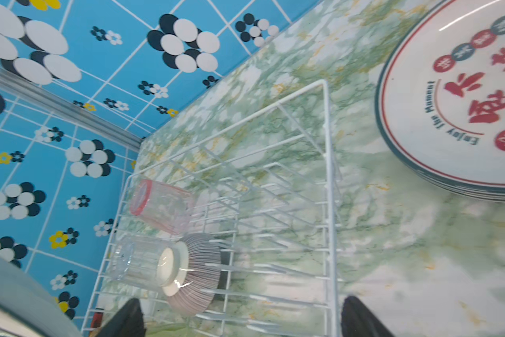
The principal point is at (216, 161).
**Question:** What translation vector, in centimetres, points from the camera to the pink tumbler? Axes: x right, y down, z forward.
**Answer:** (-14.1, 7.2, 46.3)

